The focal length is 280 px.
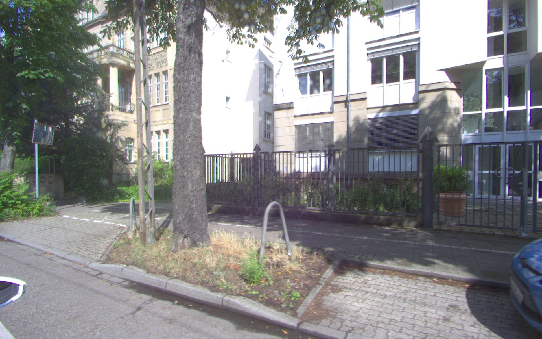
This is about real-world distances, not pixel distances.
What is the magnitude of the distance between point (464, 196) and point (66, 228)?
11.3 meters

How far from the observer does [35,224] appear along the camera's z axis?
8586 millimetres

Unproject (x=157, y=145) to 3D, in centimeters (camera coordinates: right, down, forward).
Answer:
(-840, -206, 2041)

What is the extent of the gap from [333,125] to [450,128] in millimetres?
4955

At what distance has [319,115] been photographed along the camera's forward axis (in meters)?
14.2

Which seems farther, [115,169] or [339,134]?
[115,169]

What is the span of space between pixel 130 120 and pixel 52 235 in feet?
50.2

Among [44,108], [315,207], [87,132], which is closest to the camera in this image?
[315,207]

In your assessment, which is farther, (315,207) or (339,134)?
(339,134)

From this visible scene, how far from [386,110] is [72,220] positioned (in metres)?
13.0

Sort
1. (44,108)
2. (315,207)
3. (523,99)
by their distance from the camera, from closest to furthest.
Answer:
(315,207) < (523,99) < (44,108)

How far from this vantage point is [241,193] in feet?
32.2

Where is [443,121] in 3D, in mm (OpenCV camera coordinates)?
(7164, -2136, 11571)

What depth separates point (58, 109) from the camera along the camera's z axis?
46.4 feet

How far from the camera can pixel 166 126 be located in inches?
776

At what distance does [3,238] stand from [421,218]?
11.4 m

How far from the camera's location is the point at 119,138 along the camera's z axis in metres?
18.5

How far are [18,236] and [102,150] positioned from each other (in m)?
7.30

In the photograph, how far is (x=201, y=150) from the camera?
502 cm

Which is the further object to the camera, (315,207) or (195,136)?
(315,207)

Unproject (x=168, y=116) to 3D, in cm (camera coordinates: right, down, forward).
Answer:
(-727, -394, 1959)

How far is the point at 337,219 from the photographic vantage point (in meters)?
7.73

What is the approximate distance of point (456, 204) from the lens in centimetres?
784
